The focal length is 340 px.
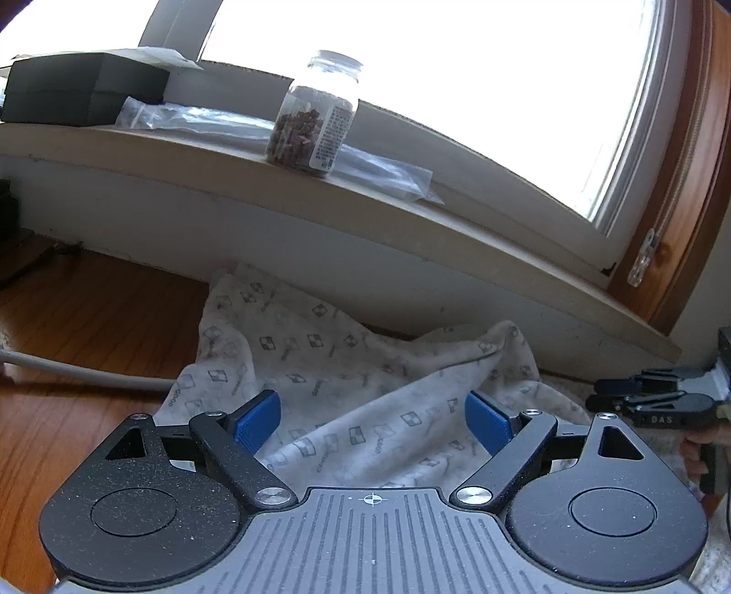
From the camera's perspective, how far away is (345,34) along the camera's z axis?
275 millimetres

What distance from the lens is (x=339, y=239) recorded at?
253 mm

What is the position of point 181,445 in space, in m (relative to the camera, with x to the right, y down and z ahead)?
(-0.054, 0.039, 0.079)

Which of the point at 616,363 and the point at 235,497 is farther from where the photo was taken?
the point at 616,363

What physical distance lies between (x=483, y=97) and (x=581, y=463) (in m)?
0.403

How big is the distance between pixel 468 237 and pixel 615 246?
35.5cm

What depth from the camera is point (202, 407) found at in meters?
0.143

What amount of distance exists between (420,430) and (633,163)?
0.499m

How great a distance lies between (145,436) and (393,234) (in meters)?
0.191

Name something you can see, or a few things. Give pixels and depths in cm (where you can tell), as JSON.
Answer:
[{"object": "wooden tabletop", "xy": [82, 320], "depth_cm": 15.8}, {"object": "garment", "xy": [347, 398], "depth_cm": 19.7}, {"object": "clear plastic bag", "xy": [192, 119]}, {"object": "windowsill", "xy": [219, 156], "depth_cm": 18.2}]

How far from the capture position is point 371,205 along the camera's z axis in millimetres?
214

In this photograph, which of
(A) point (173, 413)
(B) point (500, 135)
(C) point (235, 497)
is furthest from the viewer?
(B) point (500, 135)

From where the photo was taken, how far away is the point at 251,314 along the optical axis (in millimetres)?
225

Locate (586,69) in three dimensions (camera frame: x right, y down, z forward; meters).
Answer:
(0.301, -0.337, 0.325)

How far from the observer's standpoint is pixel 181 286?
0.236 metres

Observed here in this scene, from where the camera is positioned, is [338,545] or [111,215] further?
[111,215]

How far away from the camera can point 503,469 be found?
0.067m

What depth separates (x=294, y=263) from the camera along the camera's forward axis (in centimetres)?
25.8
